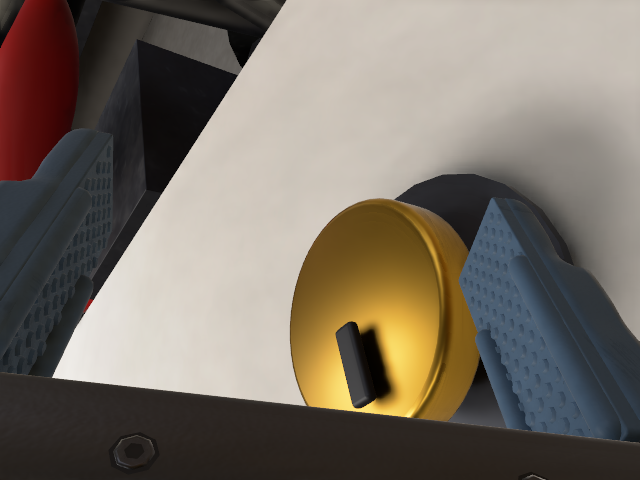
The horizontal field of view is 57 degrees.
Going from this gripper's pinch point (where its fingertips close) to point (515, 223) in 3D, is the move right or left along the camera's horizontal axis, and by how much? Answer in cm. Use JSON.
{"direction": "right", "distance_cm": 5.2}

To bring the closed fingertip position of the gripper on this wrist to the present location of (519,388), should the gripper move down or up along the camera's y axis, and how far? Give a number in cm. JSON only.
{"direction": "down", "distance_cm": 3.8}

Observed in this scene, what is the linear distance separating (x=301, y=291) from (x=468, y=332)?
9.1 centimetres

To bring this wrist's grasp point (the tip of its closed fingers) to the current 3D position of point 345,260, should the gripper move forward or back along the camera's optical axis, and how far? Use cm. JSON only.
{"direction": "forward", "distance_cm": 9.4}

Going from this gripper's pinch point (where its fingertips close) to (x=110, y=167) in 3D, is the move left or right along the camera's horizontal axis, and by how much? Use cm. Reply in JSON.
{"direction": "left", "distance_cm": 4.4}

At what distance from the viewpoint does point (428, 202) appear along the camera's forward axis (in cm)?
27.2

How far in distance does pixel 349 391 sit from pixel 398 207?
7.2 cm

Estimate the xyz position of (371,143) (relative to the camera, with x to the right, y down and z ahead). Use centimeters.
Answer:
(2.9, -5.5, 33.6)

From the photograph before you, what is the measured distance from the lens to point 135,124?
48.41 inches

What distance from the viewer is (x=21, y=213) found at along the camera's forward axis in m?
0.10

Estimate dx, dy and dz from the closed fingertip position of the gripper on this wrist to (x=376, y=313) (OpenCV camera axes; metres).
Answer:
(0.027, 0.035, 0.073)

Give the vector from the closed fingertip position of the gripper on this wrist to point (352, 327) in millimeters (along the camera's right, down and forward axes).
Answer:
(17, 41, 72)

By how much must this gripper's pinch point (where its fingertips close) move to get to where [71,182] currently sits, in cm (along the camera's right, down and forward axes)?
(-4.5, -0.4, -3.6)

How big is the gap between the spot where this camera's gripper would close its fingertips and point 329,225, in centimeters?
10.8

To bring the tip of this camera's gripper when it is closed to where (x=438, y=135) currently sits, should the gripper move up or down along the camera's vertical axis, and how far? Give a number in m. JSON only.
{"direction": "up", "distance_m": 0.045}

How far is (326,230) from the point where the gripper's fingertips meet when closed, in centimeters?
10.9

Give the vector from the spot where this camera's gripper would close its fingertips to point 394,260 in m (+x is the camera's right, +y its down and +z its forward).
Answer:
(0.033, 0.015, 0.069)

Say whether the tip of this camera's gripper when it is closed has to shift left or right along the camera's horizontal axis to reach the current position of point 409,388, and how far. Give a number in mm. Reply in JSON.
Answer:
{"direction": "right", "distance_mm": 36}

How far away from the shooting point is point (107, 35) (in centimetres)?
369.1

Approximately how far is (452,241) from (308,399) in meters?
0.09
